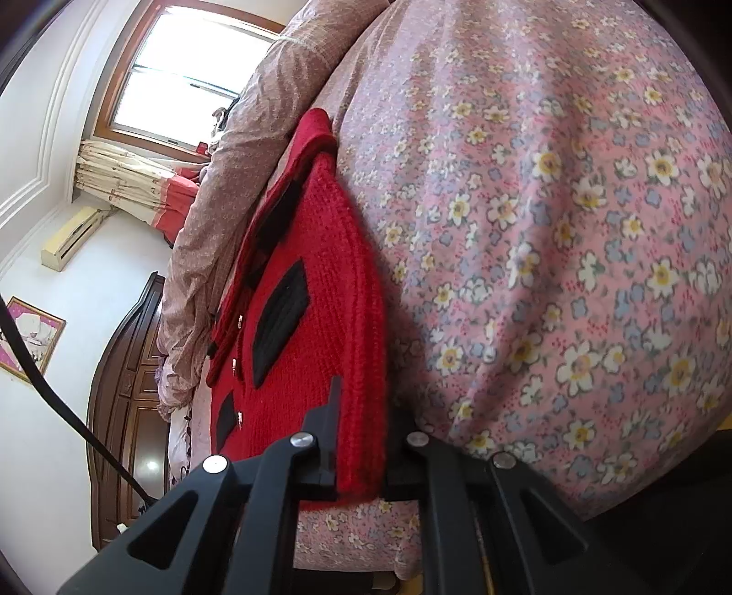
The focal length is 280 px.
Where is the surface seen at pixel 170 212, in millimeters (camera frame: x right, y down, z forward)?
(-1786, -981, 2162)

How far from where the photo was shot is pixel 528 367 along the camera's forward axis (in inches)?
2.63

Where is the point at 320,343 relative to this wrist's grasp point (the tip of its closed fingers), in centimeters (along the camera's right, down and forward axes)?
(-1.8, -2.2, 0.9)

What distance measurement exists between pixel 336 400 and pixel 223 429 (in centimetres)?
27.6

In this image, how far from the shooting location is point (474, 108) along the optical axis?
0.091 metres

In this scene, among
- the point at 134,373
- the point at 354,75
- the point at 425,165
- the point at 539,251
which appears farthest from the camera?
the point at 134,373

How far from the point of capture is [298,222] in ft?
0.701

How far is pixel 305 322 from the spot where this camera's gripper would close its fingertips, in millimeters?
54

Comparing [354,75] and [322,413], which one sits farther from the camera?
[354,75]

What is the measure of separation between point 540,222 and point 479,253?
24 mm

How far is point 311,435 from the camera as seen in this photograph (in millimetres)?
77

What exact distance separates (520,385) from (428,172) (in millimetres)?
96

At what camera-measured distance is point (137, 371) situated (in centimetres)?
135.7

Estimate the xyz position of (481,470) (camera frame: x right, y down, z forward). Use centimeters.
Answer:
(3.6, 4.4, 6.4)

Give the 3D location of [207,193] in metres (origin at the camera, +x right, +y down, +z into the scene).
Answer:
(-0.346, -0.283, 0.550)

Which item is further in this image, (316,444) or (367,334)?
(367,334)

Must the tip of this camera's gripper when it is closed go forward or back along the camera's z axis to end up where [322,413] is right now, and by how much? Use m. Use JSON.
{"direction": "back", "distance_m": 0.040}

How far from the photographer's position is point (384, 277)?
12.6 cm

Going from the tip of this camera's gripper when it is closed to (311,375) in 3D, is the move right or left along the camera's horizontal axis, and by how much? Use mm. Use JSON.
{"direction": "left", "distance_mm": 23}

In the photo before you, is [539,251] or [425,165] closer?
[539,251]

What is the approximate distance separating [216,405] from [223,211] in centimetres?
44.3

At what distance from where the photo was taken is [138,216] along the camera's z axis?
2084 millimetres

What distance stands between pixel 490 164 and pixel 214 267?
0.697 m

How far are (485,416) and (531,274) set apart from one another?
0.044 metres

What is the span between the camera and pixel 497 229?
0.079m

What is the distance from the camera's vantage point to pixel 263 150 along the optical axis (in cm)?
52.4

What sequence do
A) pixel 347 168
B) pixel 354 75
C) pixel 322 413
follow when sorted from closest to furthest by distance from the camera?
pixel 322 413
pixel 347 168
pixel 354 75
